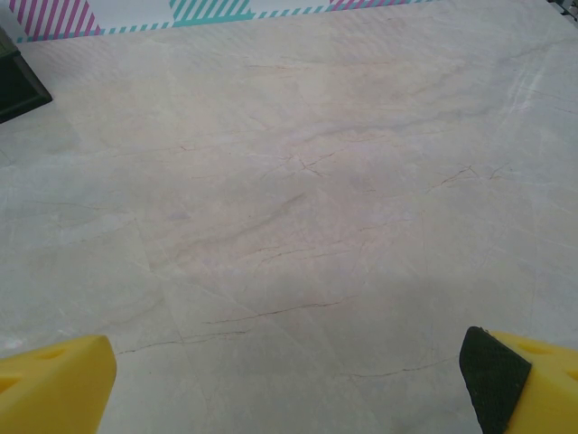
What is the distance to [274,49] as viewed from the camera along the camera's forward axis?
31.9 centimetres

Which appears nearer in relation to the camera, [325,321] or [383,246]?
[325,321]

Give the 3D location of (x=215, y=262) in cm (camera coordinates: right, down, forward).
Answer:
(-3.6, 2.3, 18.7)

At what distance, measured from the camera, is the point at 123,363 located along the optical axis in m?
0.16

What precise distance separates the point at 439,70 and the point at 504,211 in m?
0.14

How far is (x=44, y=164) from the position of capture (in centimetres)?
24.8

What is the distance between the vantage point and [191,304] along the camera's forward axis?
173 mm

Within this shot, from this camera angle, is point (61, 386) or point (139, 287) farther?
point (139, 287)

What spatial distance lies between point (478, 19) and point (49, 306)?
0.40 meters

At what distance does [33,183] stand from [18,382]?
8.42 inches

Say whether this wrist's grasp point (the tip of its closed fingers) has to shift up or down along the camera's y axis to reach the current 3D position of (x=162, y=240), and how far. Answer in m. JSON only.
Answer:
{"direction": "up", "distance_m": 0.023}

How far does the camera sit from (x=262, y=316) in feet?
0.55

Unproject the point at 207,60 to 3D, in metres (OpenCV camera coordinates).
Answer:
(-0.070, -0.142, 0.318)

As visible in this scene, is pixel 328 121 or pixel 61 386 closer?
pixel 61 386

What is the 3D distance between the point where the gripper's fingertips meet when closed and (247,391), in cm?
6.7

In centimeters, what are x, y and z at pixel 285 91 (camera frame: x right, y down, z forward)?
(0.1, -9.8, 27.6)

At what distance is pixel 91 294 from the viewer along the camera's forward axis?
0.18 metres

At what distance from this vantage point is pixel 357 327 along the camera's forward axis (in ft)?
0.52

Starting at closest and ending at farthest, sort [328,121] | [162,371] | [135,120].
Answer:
1. [162,371]
2. [328,121]
3. [135,120]

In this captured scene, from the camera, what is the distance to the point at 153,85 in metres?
0.30

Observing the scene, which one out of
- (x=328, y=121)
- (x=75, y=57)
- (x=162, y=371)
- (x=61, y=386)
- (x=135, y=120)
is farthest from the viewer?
(x=75, y=57)

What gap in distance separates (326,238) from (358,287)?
0.106 ft

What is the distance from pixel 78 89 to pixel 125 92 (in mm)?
47

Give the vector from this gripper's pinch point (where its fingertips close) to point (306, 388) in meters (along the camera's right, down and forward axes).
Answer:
(0.008, 0.035, 0.053)

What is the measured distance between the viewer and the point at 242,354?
156 mm

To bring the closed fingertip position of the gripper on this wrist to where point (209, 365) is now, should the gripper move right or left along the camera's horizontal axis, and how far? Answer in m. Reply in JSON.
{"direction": "left", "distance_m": 0.034}

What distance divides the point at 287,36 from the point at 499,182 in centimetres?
23.1
